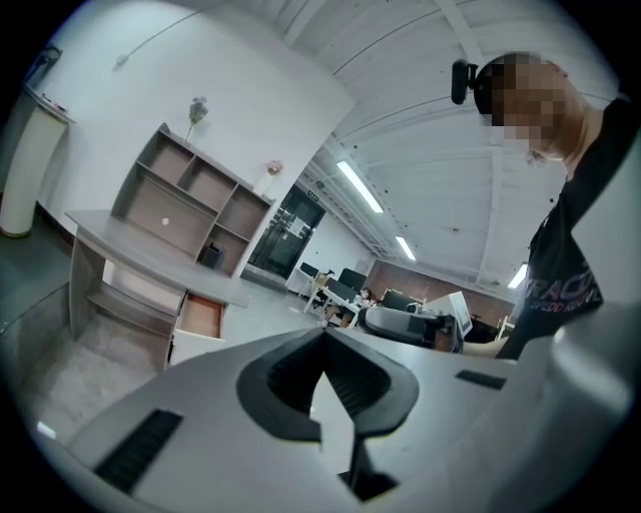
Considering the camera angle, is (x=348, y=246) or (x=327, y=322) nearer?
(x=327, y=322)

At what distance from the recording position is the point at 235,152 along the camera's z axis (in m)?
0.579

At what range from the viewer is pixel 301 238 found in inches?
113.78

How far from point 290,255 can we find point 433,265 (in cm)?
294.7

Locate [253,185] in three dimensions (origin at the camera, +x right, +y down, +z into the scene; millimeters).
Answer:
(-324, -340, 659)

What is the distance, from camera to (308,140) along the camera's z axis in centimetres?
75.2

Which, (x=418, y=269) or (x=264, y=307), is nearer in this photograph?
(x=264, y=307)

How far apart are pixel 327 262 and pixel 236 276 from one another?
253.4 cm

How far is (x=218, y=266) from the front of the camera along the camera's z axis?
650 millimetres

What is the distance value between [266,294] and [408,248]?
2.387 meters

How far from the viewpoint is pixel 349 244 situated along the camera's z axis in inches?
132.81

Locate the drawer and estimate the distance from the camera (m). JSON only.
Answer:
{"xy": [201, 316], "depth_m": 0.404}

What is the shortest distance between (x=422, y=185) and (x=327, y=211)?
190.0cm

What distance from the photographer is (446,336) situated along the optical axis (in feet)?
0.319

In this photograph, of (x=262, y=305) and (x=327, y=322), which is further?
(x=327, y=322)

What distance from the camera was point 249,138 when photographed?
1.942 feet

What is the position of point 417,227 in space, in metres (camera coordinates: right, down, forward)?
(1.451, -0.424, 2.044)

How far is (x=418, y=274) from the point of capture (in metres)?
3.022
